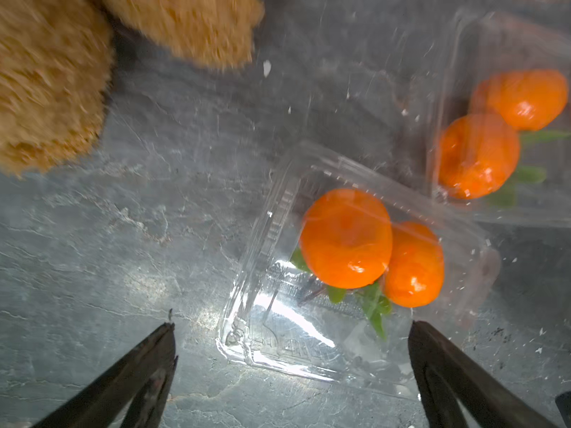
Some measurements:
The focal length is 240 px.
Operator: How much approach distance remains between the fingertips and the orange at pixel (479, 141) in centimetres? Number only.
Robot: 12.2
Operator: How far in the gripper's pointing direction does the container at pixel (284, 330) lie beyond the fingertips in centimetres? Number only.
Robot: 8.5
Operator: Which way to the orange at pixel (479, 141) from the tool tip, left or right?
Robot: right
Operator: Sideways distance, fingertips to the container at pixel (284, 330) in centimetres? Number only. Use signs: + is right.
Robot: -0.9
Operator: To line the tool tip up with the orange at pixel (479, 141), do you move up or down in the image?
Robot: up
